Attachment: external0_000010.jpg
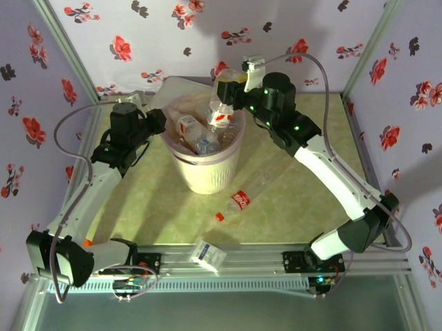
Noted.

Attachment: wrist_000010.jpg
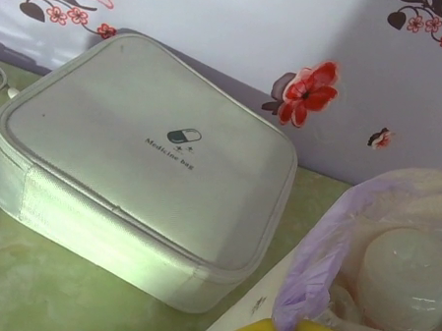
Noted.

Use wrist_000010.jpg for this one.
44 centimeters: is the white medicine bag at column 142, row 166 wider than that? nope
